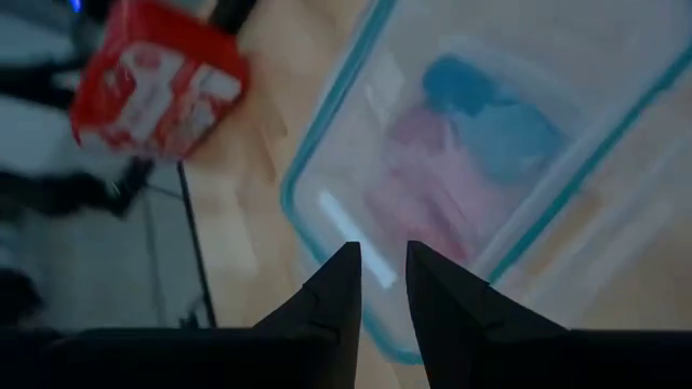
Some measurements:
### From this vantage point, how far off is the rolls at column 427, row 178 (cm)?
29.7 centimetres

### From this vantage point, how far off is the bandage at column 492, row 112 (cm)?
26.7 centimetres

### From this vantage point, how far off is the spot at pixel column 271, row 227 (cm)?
42.8 centimetres

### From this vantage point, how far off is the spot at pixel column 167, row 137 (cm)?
54.2 centimetres

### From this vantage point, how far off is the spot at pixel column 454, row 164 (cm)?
28.3 centimetres

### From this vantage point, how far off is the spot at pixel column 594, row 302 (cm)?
21.0 centimetres

